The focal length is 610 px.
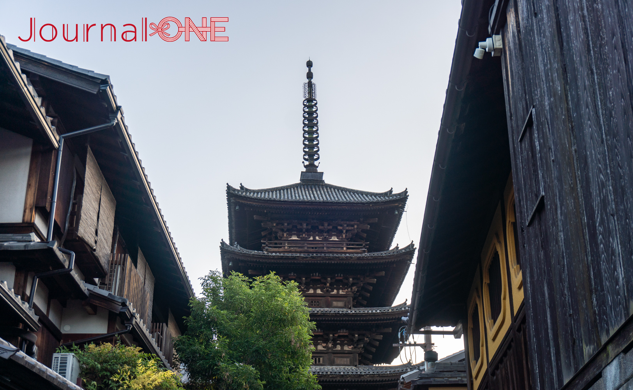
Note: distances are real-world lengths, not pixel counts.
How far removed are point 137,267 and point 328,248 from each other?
1191cm

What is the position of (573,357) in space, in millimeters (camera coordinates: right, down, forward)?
(1839, 1160, 4387)

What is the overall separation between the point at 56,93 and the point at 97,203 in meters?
2.70

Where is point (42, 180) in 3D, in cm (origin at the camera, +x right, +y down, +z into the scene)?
(-465, -25, 1042)

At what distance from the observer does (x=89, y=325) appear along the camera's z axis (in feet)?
41.6

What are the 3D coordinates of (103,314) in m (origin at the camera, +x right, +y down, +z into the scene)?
(-4.49, 2.52, 12.91)

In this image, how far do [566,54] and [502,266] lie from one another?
5084mm

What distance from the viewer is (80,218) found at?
1178 cm

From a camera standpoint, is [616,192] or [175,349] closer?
[616,192]

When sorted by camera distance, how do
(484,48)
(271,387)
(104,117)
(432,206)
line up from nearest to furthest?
(484,48)
(432,206)
(104,117)
(271,387)

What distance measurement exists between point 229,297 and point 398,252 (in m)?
9.81

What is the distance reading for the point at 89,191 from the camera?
41.4 ft

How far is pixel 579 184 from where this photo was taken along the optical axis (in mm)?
4086

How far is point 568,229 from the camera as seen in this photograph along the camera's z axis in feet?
14.3

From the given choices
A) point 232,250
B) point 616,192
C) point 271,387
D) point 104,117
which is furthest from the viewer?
point 232,250

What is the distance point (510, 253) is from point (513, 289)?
1.58 ft

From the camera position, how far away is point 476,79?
652 centimetres

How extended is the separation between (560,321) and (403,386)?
50.5 feet

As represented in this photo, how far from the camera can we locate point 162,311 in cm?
2178

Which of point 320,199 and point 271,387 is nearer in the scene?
point 271,387

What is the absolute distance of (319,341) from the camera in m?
25.4

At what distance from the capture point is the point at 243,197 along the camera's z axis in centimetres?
2747

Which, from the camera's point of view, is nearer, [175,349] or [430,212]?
[430,212]
